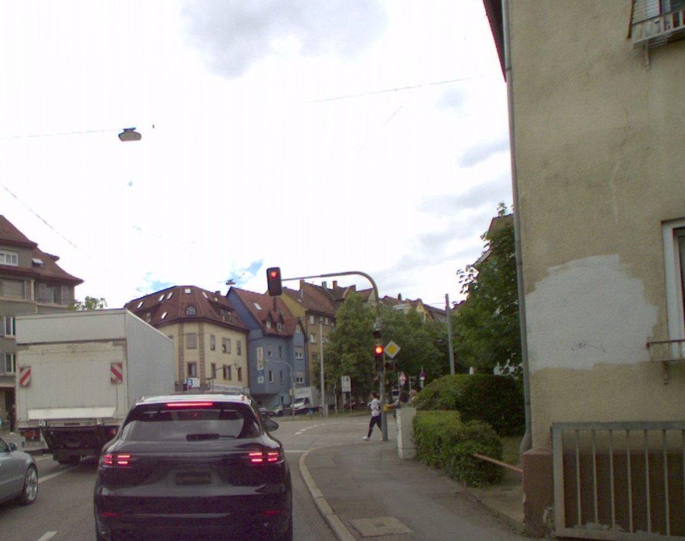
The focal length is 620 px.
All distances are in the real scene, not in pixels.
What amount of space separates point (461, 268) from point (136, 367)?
29.6ft

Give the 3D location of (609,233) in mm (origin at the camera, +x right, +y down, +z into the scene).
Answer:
(2431, -256, 7094)

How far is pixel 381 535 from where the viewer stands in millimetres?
6400

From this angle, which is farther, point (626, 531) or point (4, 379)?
point (4, 379)

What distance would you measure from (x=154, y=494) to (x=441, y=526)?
3233mm

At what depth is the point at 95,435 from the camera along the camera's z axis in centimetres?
1227

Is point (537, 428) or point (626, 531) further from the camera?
point (537, 428)

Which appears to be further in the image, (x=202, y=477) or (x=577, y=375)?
(x=577, y=375)

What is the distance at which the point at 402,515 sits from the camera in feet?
24.1

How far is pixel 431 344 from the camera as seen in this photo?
72.7 m

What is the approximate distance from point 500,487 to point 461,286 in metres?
9.78

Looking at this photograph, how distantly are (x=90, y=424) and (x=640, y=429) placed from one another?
32.3 ft

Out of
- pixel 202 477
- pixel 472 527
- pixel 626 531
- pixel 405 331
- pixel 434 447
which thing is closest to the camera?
pixel 202 477

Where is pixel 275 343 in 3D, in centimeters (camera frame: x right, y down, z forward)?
(-873, 906, 8016)

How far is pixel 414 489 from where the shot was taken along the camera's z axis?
9.12 m

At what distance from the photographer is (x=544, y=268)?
7207mm

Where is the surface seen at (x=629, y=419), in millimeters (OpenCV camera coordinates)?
(2548, 1421, 6480)

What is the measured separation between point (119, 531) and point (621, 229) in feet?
18.3

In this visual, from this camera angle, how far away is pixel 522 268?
7262 millimetres

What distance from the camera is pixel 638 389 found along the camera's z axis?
6.71 m

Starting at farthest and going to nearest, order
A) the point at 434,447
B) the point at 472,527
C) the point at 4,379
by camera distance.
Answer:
the point at 4,379, the point at 434,447, the point at 472,527

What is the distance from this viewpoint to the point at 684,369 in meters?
6.64

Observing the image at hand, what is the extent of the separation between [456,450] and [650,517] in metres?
3.16
